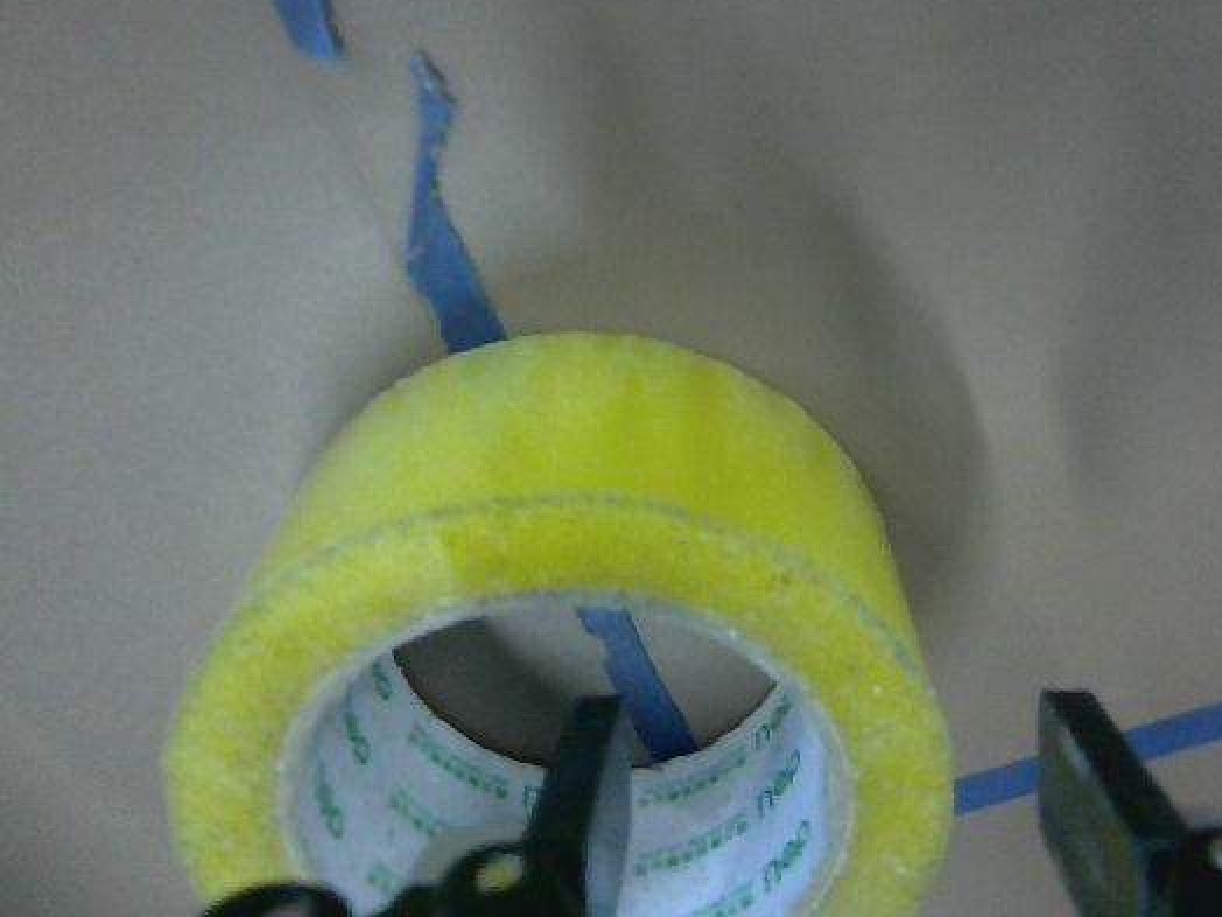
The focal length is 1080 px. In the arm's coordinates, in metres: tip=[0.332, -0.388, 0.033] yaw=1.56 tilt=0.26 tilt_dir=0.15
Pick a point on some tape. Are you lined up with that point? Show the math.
Tape: at (584, 472)
Spot straight below the gripper: (830, 747)
Offset right in the image: about -0.033 m
Offset up in the image: about 0.047 m
Image right, in the arm's axes = (cos(yaw), sin(yaw)) = (cos(1.56), sin(1.56)) = (0.011, 1.000)
Image up, in the arm's axes = (-sin(yaw), cos(yaw)) = (-1.000, 0.011)
Move = offset right * image right + offset up * image up = -0.033 * (0.011, 1.000) + 0.047 * (-1.000, 0.011) = (-0.047, -0.032) m
New position = tip + move = (0.332, -0.388) + (-0.047, -0.032) = (0.285, -0.420) m
Length of the move = sqrt((-0.047)^2 + (-0.032)^2) = 0.057 m
Lined up (within 0.02 m)? 0.057 >= 0.02, so no
